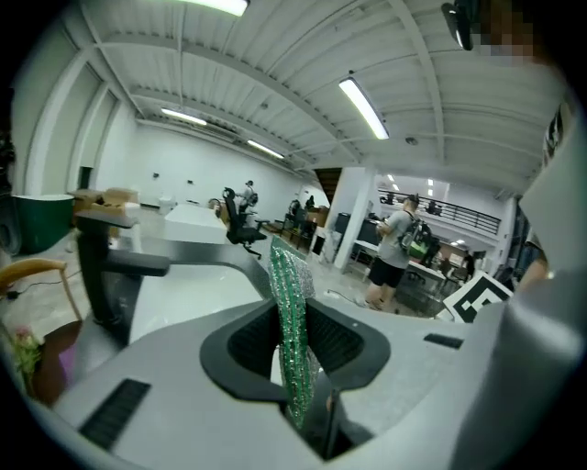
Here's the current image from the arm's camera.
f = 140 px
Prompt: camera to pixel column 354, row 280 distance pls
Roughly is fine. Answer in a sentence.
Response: Seen from the camera, pixel column 354, row 280 lies at a depth of 2.6 m.

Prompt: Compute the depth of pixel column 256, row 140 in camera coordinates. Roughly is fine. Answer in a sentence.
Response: Judging by eye, pixel column 256, row 140 is 3.7 m from the camera.

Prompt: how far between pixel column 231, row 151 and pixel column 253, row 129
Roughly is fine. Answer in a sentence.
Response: Pixel column 231, row 151 and pixel column 253, row 129 are 1.4 m apart.

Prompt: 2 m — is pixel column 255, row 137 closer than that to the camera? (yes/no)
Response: no

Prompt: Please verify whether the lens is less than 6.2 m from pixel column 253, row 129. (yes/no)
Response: yes

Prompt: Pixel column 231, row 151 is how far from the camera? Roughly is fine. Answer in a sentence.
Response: From the lens, pixel column 231, row 151 is about 4.0 m away.

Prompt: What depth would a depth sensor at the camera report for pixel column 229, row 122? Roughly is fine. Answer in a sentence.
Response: The z-distance from the camera to pixel column 229, row 122 is 2.7 m.

